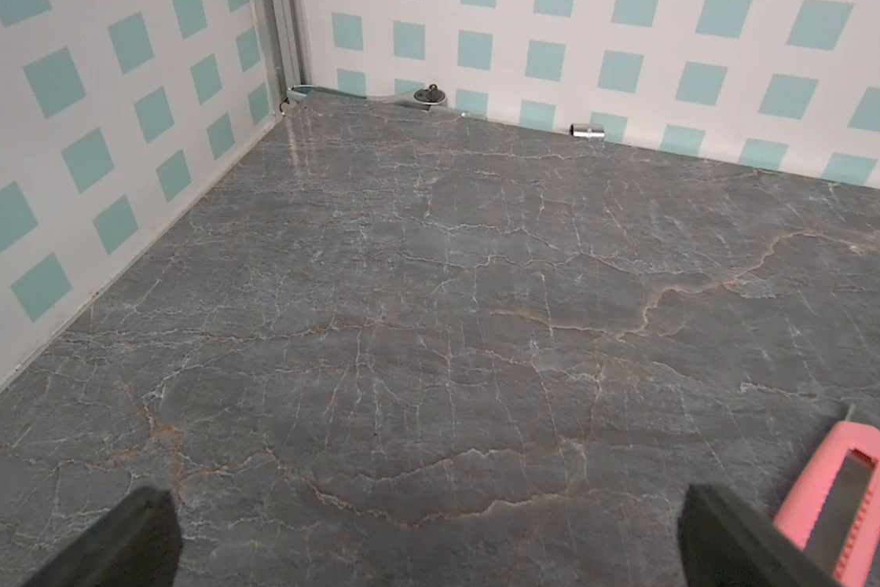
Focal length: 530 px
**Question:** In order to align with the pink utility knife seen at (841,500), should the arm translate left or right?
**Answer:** right

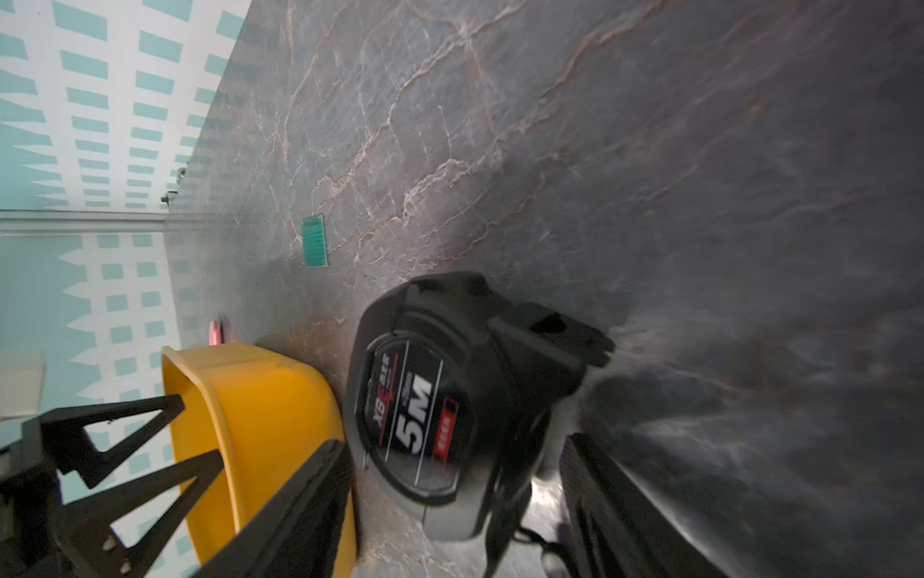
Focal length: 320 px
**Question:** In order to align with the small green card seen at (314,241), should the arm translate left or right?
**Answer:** left

